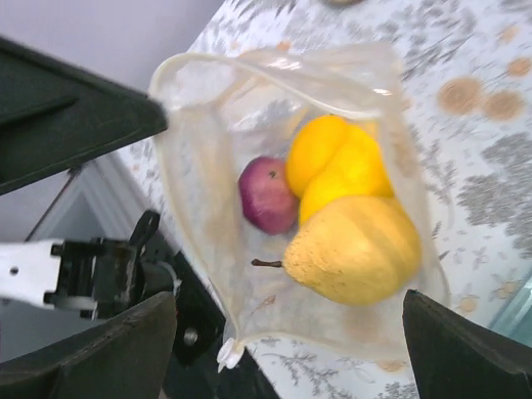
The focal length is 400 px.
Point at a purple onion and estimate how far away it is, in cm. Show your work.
Location: (270, 205)
Edges: (253, 158), (279, 233)
Size in the image = sqrt((279 - 253)**2 + (233 - 158)**2) = 79 px
Physical size ~ 7.5 cm
Distance = focal length * physical size / size in the image = 400 * 7.5 / 79 = 38.0 cm
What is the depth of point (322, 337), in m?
0.402
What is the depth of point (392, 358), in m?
0.366
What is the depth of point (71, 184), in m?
0.669
